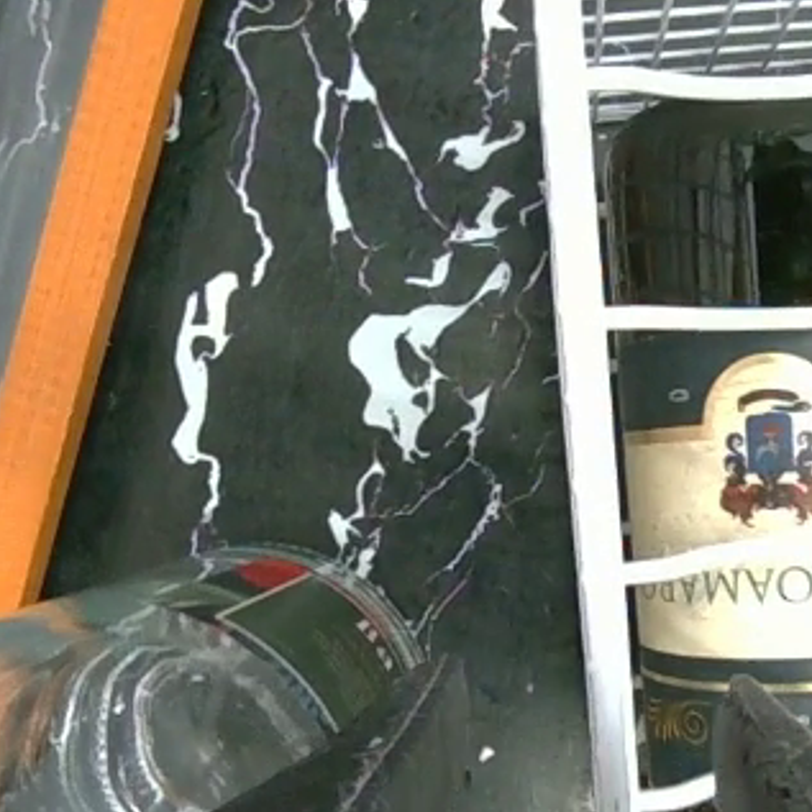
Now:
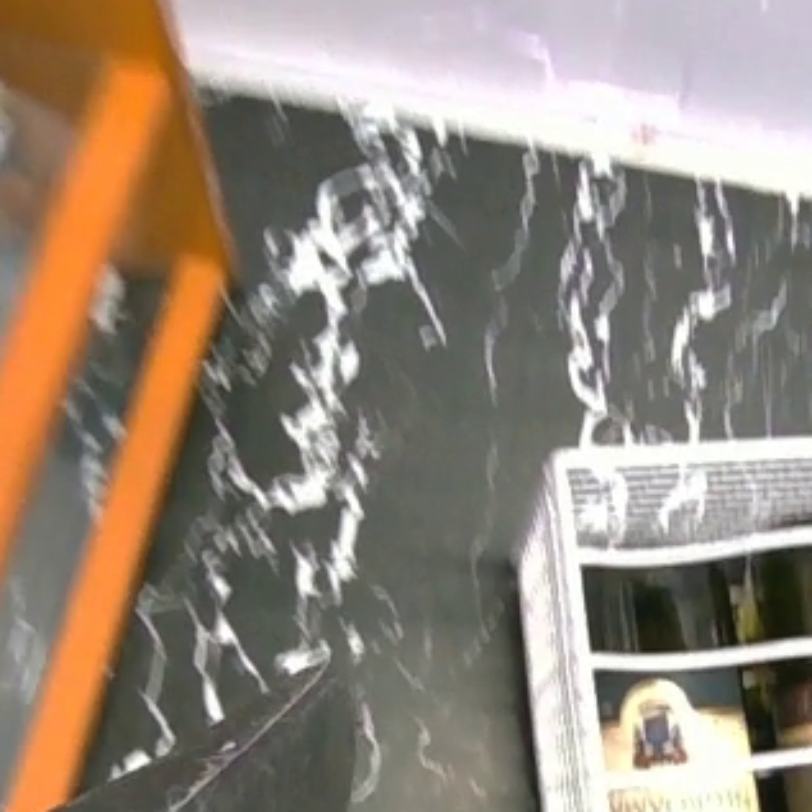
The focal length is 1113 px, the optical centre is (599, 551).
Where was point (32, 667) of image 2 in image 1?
[59, 114]
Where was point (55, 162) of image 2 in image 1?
out of view
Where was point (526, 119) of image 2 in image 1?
out of view
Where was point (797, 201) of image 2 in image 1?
out of view
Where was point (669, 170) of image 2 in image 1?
out of view
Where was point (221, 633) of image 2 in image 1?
[353, 87]
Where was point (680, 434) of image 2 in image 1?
out of view
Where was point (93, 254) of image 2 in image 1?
out of view
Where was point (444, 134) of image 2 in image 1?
out of view
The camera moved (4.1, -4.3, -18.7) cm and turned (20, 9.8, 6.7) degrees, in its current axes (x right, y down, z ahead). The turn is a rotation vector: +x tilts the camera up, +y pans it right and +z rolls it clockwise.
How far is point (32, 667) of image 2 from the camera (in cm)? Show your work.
Same point in image 1: (59, 114)
Lens distortion: small
With the camera's turn undone = (59, 114) rotated by (-20, -9.8, -6.7) degrees = (-183, 579)
Disparity in x = -183 - 32 = -215 px
Pixels from centre = -183 - 599 = -782 px
Depth = (focal length · move right - pixels from centre · move ahead) / disparity = (1113 · 4.1 - (-782) · (-18.7)) / (-215) = (4563.3 - 14623.4) / (-215) = -10060.1 / (-215) = 46.8 cm
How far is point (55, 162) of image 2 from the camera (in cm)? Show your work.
Same point in image 1: out of view, so can't triangulate
Depth ≈ 37.7 cm
